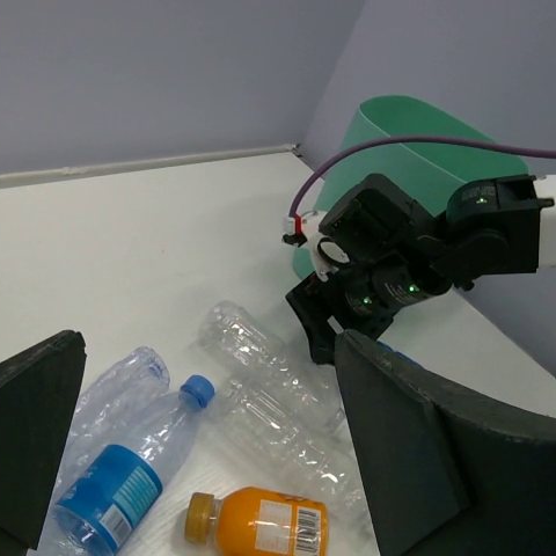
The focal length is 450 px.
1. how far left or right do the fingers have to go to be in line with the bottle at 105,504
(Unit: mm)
left: 87 mm
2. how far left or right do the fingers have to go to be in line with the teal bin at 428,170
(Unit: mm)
right: 220 mm
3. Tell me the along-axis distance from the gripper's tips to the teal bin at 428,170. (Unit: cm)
31.1 cm
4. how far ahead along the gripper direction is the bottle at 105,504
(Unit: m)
0.006 m
